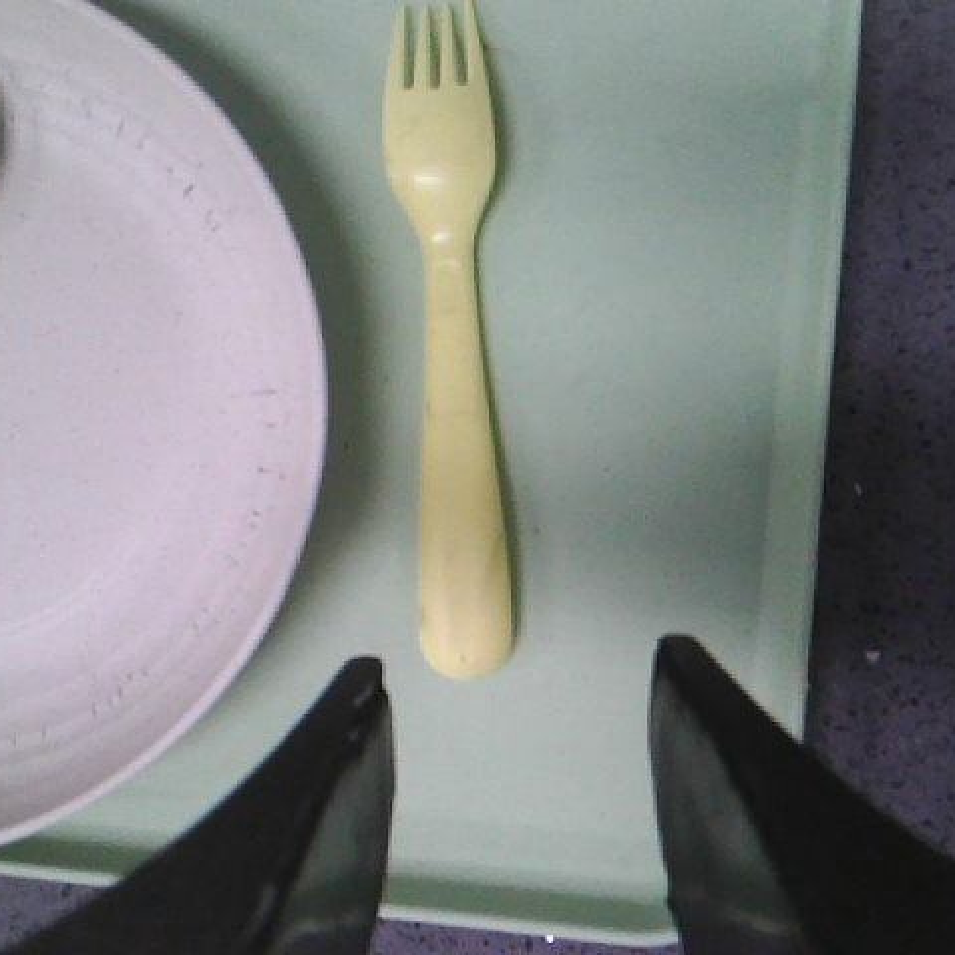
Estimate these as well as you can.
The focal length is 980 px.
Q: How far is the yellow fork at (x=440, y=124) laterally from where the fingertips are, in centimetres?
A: Left: 2.0 centimetres
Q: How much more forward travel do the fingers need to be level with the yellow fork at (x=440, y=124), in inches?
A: 5.5 inches
